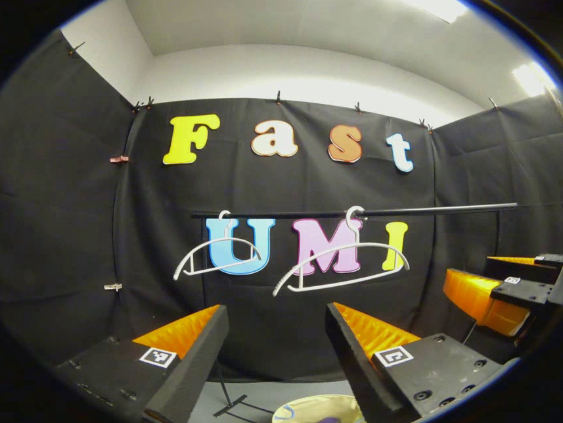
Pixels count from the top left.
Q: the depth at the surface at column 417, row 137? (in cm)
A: 106.7 cm.
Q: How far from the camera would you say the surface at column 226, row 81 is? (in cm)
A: 136.2 cm.
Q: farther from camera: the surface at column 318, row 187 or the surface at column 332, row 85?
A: The surface at column 332, row 85.
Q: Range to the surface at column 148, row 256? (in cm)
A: 88.9 cm.
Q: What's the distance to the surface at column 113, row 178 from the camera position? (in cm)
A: 81.4 cm.
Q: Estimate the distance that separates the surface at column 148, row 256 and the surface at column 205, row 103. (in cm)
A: 99.7 cm.
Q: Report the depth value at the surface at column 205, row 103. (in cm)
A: 99.2 cm.
